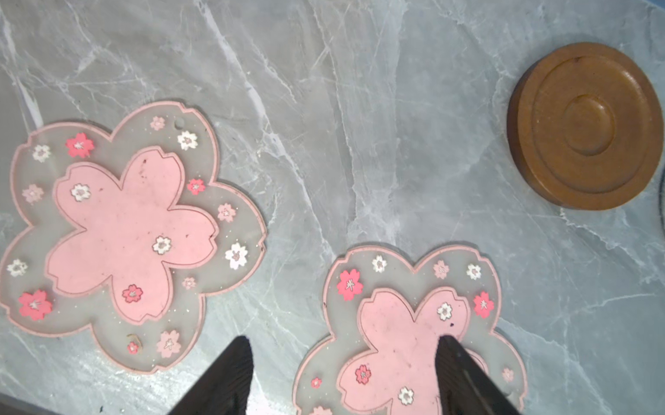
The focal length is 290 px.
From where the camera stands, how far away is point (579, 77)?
0.621ft

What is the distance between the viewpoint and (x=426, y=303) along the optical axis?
197mm

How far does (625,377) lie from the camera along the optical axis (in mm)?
205

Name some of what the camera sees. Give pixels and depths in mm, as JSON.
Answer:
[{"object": "wooden coaster", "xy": [584, 127], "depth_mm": 193}]

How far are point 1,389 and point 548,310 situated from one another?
34.7cm

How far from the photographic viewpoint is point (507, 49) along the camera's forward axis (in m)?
0.196

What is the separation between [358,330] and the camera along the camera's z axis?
19.5 cm

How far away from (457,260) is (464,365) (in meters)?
0.130

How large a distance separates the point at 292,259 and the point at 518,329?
6.34 inches

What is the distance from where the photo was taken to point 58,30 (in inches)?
7.12

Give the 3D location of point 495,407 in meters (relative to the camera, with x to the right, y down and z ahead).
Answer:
(0.036, 0.041, 0.066)

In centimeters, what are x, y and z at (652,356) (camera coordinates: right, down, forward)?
(22.8, 9.9, 20.6)

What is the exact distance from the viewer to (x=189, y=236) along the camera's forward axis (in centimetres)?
18.9

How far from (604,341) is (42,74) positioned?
0.406 m

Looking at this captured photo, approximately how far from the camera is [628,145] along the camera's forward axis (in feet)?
0.630
